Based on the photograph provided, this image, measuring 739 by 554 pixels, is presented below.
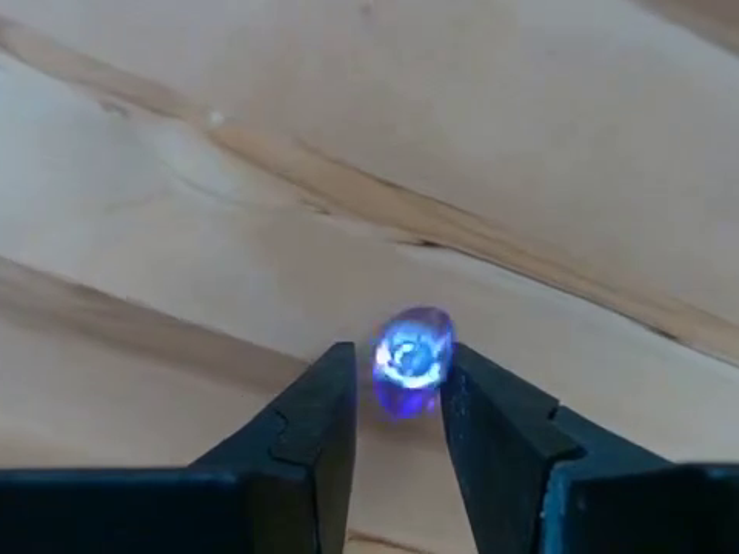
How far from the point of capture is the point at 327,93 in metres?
0.089

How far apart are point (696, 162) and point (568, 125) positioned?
2.7cm

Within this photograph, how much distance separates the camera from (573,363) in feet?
0.377

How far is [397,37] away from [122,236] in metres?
0.064

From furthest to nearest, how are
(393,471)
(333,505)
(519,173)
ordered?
1. (393,471)
2. (519,173)
3. (333,505)

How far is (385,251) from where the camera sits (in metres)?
0.101

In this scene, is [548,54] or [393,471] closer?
[548,54]

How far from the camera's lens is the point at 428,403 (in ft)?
0.371

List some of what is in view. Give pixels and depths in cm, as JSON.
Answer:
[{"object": "small purple trinket", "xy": [411, 357], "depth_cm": 10.3}]

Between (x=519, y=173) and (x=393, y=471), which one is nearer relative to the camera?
(x=519, y=173)

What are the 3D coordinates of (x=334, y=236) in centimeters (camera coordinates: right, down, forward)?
(-0.7, -0.8, 10.0)

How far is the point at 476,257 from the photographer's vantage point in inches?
4.05

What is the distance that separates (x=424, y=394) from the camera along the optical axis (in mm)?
108

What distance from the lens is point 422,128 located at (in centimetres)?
9.2

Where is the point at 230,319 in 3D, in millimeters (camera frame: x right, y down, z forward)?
(-30, 9, 106)

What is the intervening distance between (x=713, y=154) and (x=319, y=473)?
93 millimetres

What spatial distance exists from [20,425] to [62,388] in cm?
1.6

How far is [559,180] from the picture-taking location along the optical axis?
97mm
